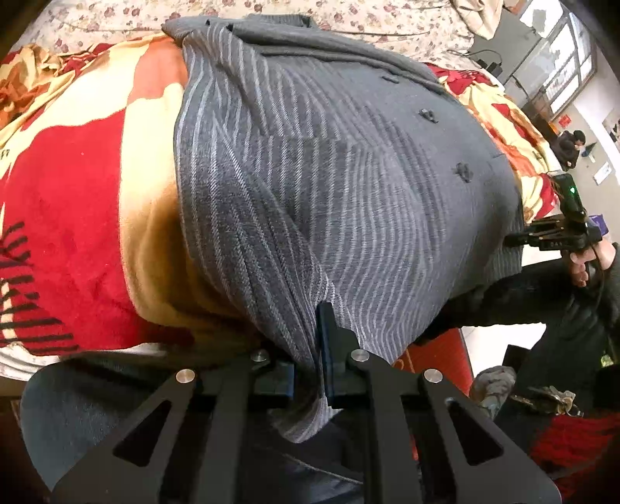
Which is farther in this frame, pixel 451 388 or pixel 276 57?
pixel 276 57

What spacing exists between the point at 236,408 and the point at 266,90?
0.146 m

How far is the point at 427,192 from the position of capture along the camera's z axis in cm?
14.0

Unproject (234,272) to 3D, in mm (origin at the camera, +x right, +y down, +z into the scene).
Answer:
(-26, 7, 82)

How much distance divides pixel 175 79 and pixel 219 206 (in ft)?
0.464

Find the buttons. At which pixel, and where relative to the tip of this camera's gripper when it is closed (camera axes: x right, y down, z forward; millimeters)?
[463,172], offset (141, -108, 41)

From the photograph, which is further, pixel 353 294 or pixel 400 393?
pixel 353 294

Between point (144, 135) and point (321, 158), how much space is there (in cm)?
10.6

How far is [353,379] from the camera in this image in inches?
2.76

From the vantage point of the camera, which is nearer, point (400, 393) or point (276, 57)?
point (400, 393)

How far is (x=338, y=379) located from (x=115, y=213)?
0.122m

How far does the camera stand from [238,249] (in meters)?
0.082

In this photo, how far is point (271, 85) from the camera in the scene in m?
0.113

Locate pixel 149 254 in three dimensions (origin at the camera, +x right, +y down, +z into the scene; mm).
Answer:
(-72, 1, 92)

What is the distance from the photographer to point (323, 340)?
8.6cm

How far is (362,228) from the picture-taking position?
11.1cm

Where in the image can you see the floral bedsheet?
(348, 15)

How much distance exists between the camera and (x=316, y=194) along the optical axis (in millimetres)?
103

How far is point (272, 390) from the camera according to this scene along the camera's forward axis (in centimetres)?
6.6
